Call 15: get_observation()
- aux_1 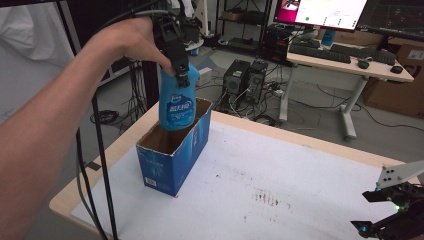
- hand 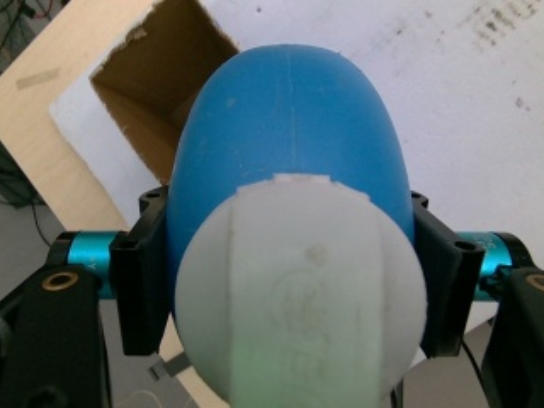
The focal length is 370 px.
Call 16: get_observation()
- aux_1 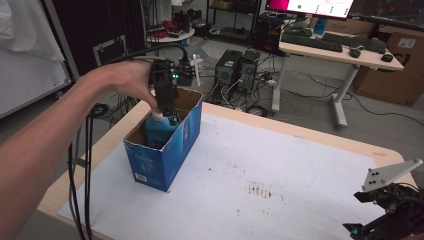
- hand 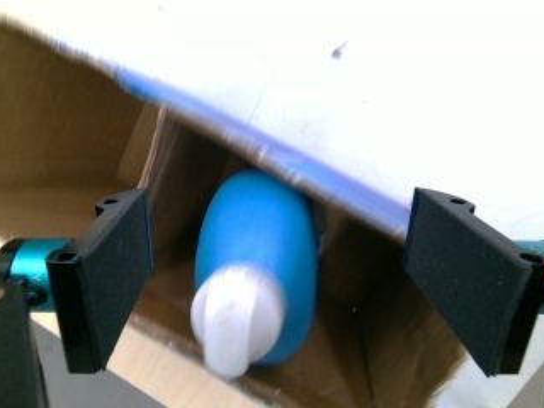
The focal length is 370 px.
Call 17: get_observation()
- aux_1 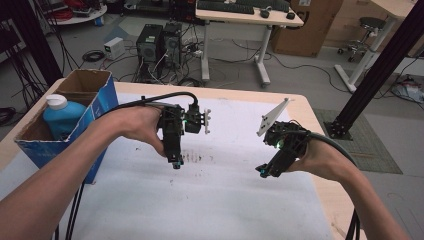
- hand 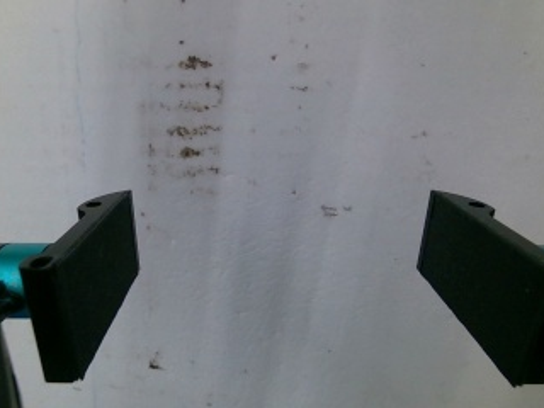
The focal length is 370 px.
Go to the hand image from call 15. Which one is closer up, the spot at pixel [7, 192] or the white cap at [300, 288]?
The white cap at [300, 288]
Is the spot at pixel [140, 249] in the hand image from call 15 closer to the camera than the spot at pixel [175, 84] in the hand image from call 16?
Yes
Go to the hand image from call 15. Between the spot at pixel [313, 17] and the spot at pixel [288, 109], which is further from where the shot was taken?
The spot at pixel [313, 17]
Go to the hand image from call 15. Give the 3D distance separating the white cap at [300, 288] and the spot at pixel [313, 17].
About 40.3 cm
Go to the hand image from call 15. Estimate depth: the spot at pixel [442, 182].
About 39.4 cm
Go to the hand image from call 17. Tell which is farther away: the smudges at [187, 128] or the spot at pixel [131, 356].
The spot at pixel [131, 356]
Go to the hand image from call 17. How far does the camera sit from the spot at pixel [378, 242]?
About 20.3 cm
